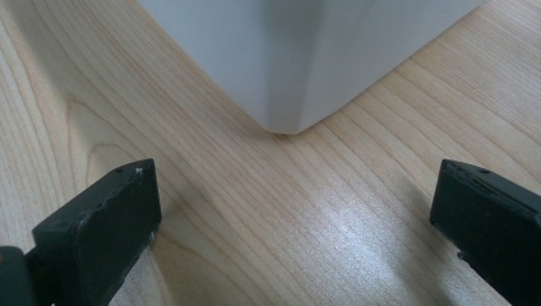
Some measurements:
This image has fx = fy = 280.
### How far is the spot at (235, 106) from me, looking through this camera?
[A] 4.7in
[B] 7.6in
[A]

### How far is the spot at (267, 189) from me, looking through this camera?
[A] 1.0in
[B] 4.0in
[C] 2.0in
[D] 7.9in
[B]

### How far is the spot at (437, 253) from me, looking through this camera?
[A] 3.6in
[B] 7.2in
[A]

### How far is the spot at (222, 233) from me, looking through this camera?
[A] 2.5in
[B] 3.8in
[B]

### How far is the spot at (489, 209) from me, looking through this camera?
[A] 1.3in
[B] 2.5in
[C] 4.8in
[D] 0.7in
[B]

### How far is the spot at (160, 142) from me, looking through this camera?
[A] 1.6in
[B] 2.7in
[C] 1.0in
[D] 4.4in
[D]

